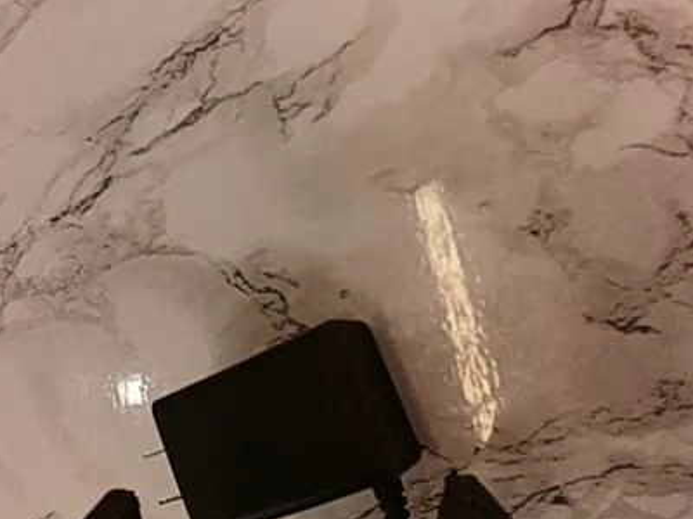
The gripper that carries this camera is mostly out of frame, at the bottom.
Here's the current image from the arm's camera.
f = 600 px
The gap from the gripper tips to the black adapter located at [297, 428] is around 2.2 centimetres.
